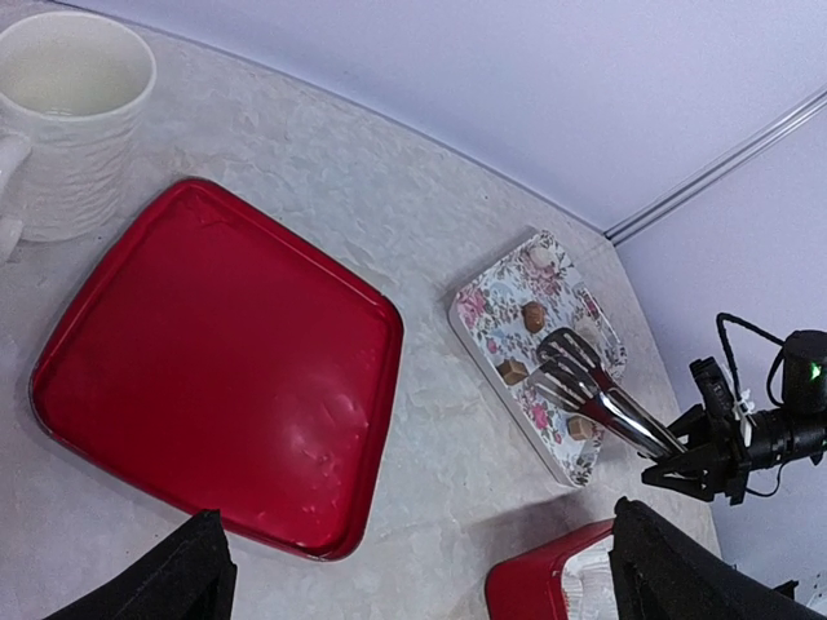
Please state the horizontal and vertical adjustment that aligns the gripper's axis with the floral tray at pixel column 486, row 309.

6.7 centimeters to the right / 9.8 centimeters down

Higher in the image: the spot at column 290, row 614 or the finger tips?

the finger tips

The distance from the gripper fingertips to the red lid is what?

about 17.3 centimeters

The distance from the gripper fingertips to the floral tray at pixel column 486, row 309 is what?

about 34.0 centimeters

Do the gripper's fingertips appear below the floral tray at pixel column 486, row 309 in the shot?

yes

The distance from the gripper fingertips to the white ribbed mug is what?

about 27.5 centimeters

